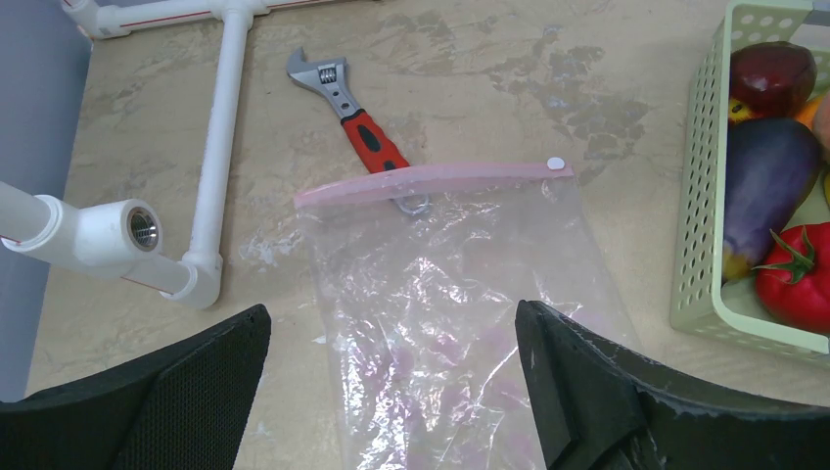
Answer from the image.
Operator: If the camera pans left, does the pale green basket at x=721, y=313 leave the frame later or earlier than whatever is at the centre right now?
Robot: earlier
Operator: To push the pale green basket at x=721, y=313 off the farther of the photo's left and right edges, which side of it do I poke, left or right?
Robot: right
